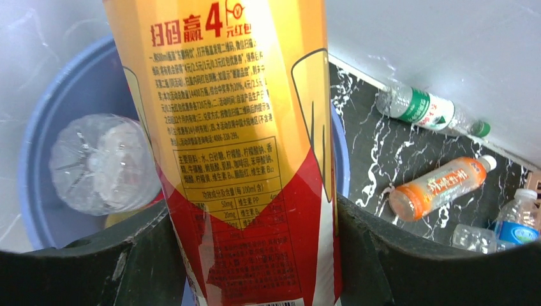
Prompt: An arm moving in from the image's right side grabs the first object it reaches horizontally. Which is it, the white bottle cap at x=528, y=194 or the plastic bottle at x=420, y=197?
Response: the white bottle cap

Prompt: For a vector drawn from the plastic bottle at x=420, y=197 to the white bottle cap at x=528, y=194 in image coordinates, does its horizontal component point right or left?
Response: right

Prompt: To drag a selection box from the center of the green label at x=420, y=103 to the center of the plastic bottle at x=420, y=197 in top-origin pixel coordinates, would the y displacement be negative or positive?
Response: positive

Prompt: If this photo were rotated a quarter turn clockwise, which part would the green label at x=420, y=103 end up in, bottom or top?
Response: bottom

